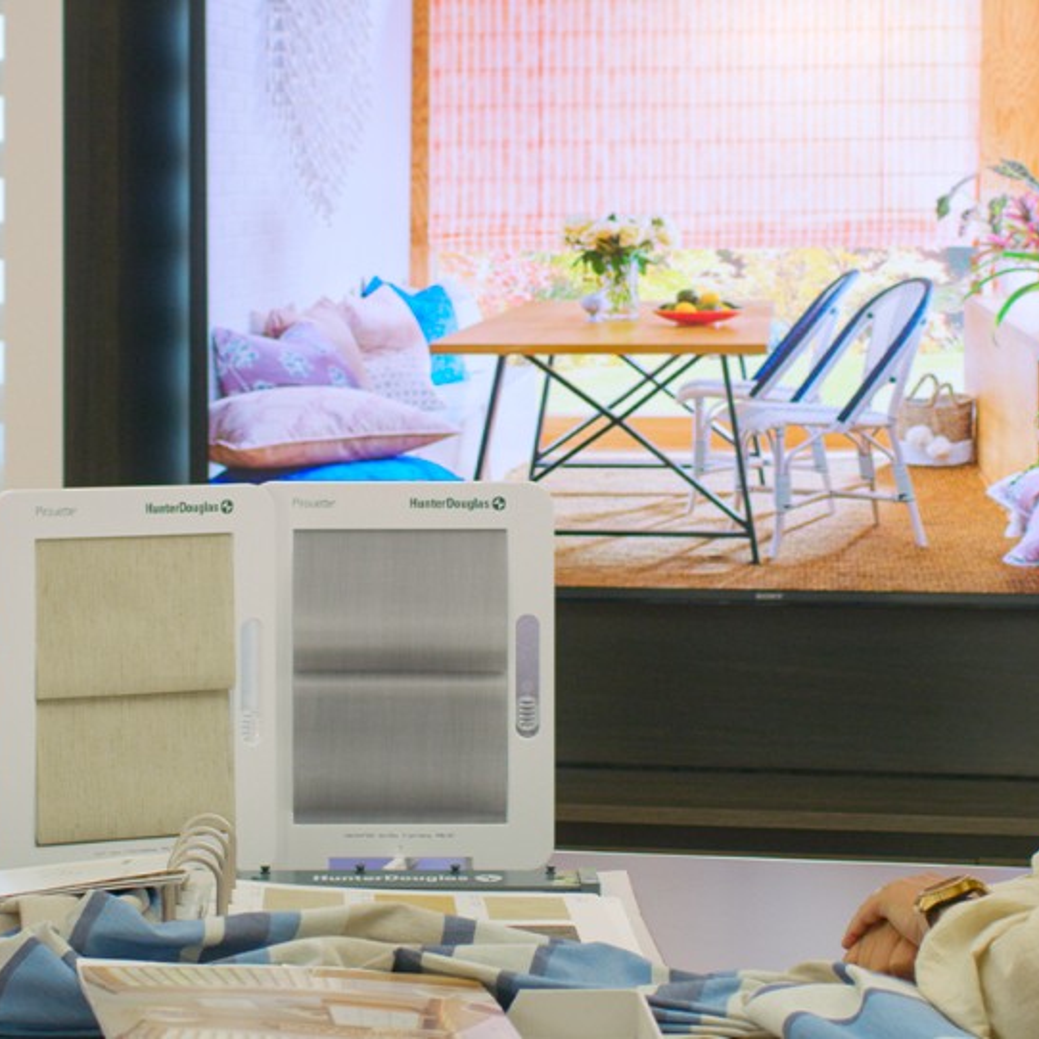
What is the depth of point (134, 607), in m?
2.402
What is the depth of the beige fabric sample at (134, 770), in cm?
239.6
